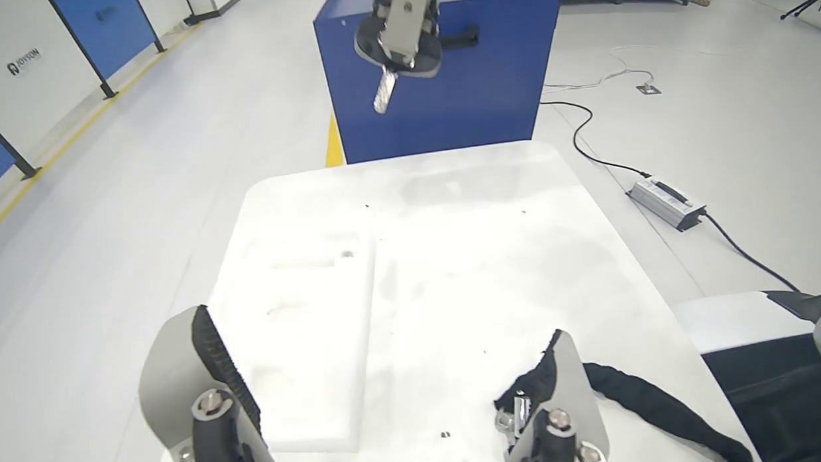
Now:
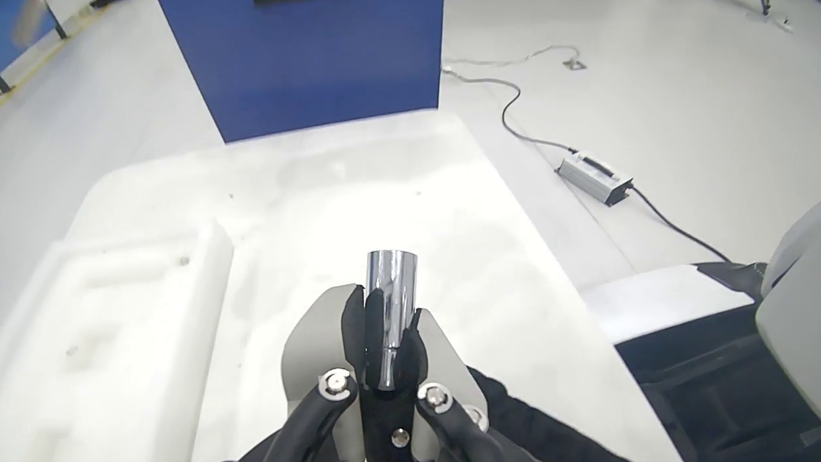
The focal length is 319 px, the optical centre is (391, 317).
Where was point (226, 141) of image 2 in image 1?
[350, 160]
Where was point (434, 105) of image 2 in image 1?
[528, 137]
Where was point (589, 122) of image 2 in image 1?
[662, 147]
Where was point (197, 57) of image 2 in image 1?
[339, 91]
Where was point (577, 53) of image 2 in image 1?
[651, 77]
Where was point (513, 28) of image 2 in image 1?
[586, 51]
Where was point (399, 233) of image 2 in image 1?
[507, 244]
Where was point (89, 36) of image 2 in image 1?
[185, 51]
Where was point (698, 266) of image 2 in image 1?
[767, 293]
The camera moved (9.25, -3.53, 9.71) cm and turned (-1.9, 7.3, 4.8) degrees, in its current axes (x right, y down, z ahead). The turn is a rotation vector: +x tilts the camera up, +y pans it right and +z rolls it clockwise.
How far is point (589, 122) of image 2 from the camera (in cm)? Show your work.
Same point in image 1: (662, 147)
Lens distortion: too large to triangulate
Depth by eye ~ 156.3 cm
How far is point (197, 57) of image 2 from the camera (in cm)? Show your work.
Same point in image 1: (339, 91)
Lens distortion: too large to triangulate
Depth by eye ~ 46.1 cm
